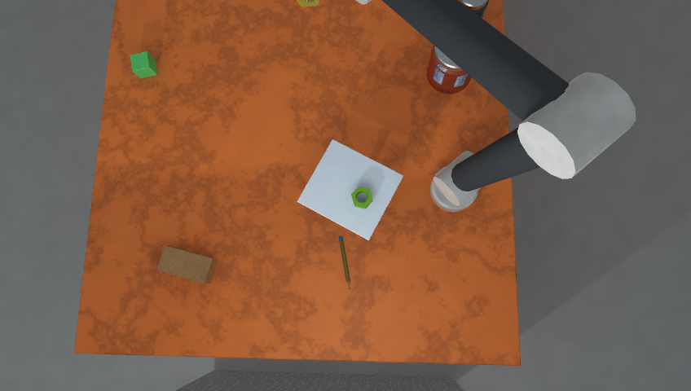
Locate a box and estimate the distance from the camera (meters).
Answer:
(187, 265), 0.856 meters

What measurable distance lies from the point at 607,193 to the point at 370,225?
50.36 inches

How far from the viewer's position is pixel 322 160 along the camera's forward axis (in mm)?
808

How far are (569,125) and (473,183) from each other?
11.75 inches

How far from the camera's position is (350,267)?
87.0 centimetres

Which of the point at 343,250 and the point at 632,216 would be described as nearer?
the point at 343,250

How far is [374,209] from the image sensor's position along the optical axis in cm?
78.6

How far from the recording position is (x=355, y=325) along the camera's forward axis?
2.789 ft

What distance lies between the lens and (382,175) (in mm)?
796

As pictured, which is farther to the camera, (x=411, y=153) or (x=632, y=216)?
(x=632, y=216)

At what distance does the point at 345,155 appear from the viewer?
0.807 metres

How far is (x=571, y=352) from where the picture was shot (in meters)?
1.601

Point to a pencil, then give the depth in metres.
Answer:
[345, 261], 0.865 metres

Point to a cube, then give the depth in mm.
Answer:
(143,64), 934 mm

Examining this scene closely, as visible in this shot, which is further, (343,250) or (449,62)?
(343,250)

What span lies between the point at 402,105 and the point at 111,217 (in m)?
0.609

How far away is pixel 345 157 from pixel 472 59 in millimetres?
379

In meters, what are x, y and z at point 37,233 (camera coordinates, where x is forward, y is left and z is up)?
(1.802, 1.176, -0.145)

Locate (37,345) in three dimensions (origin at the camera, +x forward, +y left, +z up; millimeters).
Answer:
(1723, 1124, -549)

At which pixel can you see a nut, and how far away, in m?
[362,191], 0.777 m

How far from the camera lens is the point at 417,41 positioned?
0.944 m
